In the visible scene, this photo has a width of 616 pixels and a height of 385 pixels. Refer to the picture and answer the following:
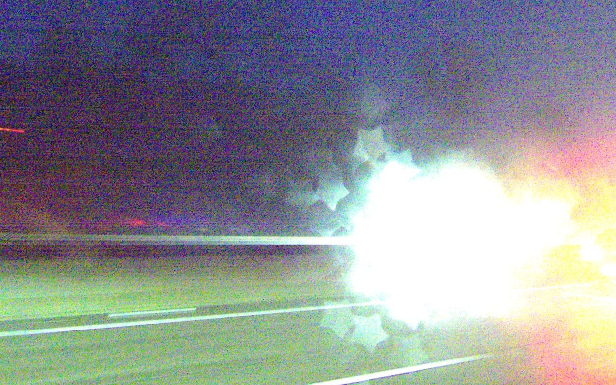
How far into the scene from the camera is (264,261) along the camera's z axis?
10.2m

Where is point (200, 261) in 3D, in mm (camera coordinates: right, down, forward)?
(-2147, 1301, 9500)

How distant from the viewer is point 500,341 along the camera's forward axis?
6541mm

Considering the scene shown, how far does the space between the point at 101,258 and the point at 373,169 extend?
140ft

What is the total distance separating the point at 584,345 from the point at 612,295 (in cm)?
490

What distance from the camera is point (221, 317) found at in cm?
786

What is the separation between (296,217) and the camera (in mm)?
46576

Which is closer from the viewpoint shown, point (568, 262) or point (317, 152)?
point (568, 262)

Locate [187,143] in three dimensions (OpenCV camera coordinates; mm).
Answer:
(-9066, -3509, 36594)

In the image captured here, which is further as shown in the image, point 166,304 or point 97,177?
point 97,177

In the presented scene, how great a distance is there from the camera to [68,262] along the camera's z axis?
8272 mm

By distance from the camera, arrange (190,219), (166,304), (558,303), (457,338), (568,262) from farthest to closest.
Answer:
(190,219)
(568,262)
(558,303)
(166,304)
(457,338)

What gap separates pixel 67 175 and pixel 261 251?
3203cm

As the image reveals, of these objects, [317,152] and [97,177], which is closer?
[97,177]

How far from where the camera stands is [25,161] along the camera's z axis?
3563 centimetres

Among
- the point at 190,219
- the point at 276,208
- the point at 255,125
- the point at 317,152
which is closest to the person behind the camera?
the point at 190,219

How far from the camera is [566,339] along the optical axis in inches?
262

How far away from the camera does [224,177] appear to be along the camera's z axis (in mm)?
48014

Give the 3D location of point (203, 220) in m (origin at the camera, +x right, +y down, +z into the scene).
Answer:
(-8.41, 2.15, 38.77)

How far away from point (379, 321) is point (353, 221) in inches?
1748

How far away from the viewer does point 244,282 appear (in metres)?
9.92

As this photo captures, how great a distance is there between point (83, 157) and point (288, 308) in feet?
96.4

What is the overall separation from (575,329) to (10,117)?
3851 centimetres
